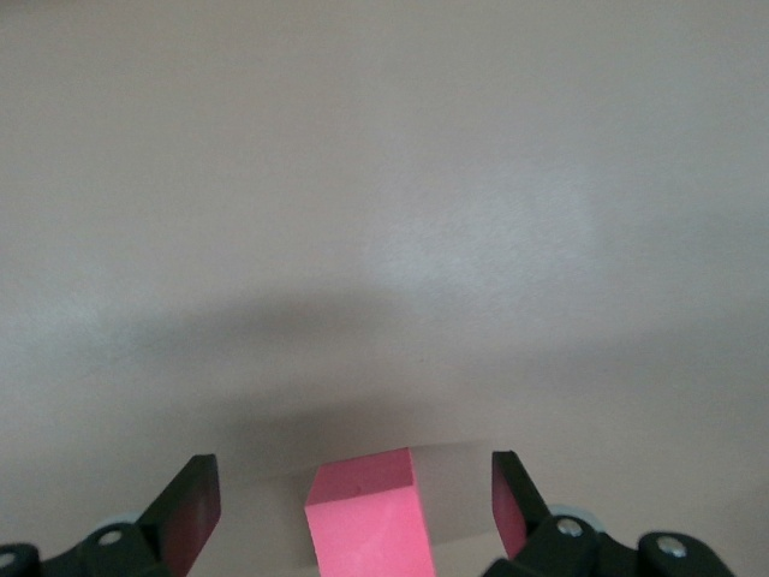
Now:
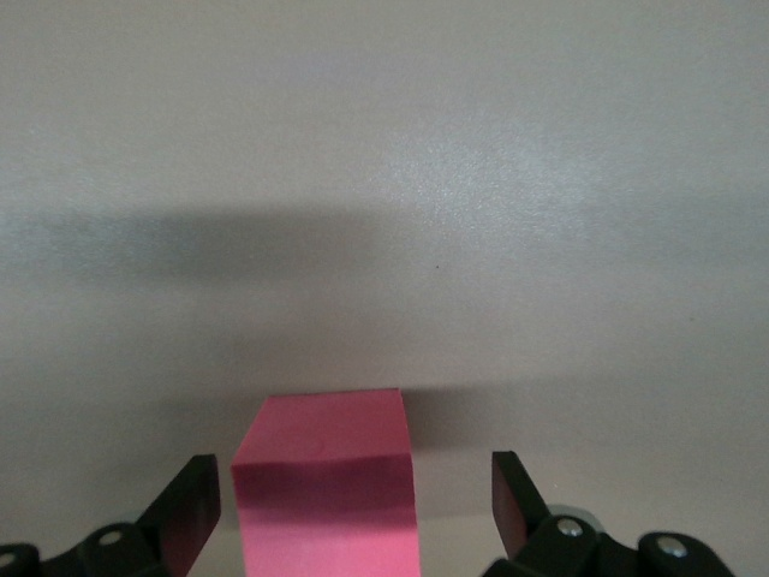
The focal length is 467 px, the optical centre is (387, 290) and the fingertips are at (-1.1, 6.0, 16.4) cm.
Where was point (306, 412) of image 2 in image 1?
[347, 471]
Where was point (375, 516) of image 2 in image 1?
[399, 532]
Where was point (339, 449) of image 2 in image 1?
[370, 489]
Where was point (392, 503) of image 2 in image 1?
[409, 521]
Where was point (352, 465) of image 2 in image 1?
[380, 499]
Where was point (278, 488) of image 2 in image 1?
[334, 520]
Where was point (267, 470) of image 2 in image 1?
[327, 509]
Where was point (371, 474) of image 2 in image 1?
[393, 503]
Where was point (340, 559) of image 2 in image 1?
[380, 564]
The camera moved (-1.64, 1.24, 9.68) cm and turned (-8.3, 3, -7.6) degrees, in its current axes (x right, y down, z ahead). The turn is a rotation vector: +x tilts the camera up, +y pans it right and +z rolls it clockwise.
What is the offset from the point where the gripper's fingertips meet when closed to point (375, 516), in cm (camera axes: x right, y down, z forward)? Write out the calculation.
Same point in image 1: (399, 532)
Lens distortion: small
Without the rotation = (399, 532) rotated by (8.3, -3, 7.6) degrees = (349, 450)
Parallax in y = 450 − 516 = -66 px
Pixels from centre = 450 − 290 = 160 px
Depth = (focal length × move down − pixels from centre × move ahead) / parallax = (467 × 1.24 − 160 × 9.68) / (-66) = (579.08 − 1548.8) / (-66) = -969.72 / (-66) = 14.7 cm
Right of the camera = (x − centre x) × depth / focal length = (375 − 387) × 14.7 / 467 = -0.4 cm
Down from the camera = (y − centre y) × depth / focal length = (516 − 290) × 14.7 / 467 = 7.1 cm
Offset = (right, down, depth) − fingertips = (-0.4, 7.1, 14.7) − (-1.1, 6.0, 16.4) = (0.7, 1.1, -1.7) cm
Between the fingers? maybe
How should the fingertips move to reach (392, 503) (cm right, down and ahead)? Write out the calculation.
Same point in image 1: (409, 521)
Lens distortion: small
Without the rotation = (409, 521) rotated by (8.3, -3, 7.6) degrees = (359, 441)
Parallax in y = 441 − 503 = -62 px
Pixels from centre = 441 − 290 = 151 px
Depth = (focal length × move down − pixels from centre × move ahead) / parallax = (467 × 1.24 − 151 × 9.68) / (-62) = (579.08 − 1461.68) / (-62) = -882.6 / (-62) = 14.2 cm
Right of the camera = (x − centre x) × depth / focal length = (392 − 387) × 14.2 / 467 = 0.2 cm
Down from the camera = (y − centre y) × depth / focal length = (503 − 290) × 14.2 / 467 = 6.5 cm
Offset = (right, down, depth) − fingertips = (0.2, 6.5, 14.2) − (-1.1, 6.0, 16.4) = (1.3, 0.5, -2.2) cm
Between the fingers? yes
